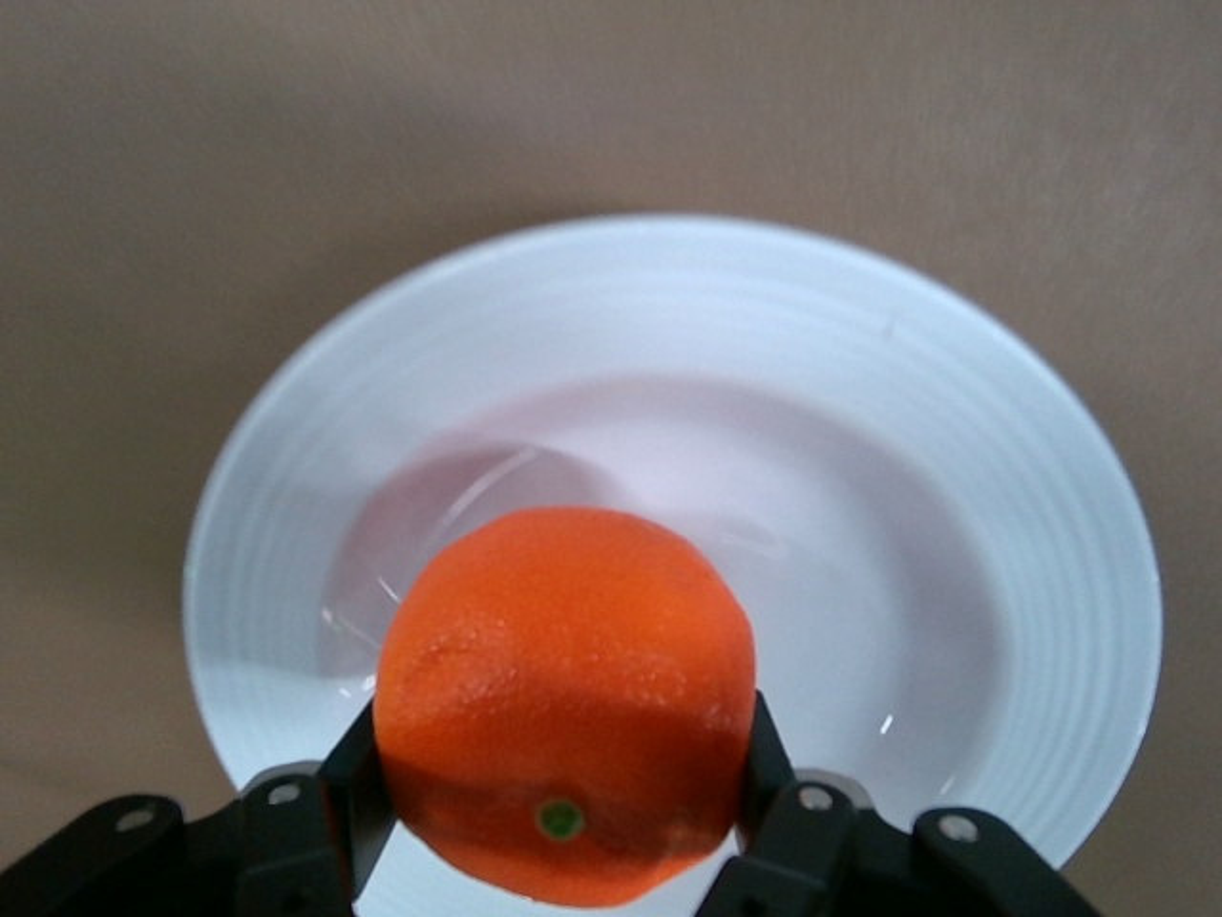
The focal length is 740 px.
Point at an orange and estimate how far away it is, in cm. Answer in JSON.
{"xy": [564, 688], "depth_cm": 11.4}
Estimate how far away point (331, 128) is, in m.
0.16
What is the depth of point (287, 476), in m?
0.16
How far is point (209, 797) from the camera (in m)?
0.23
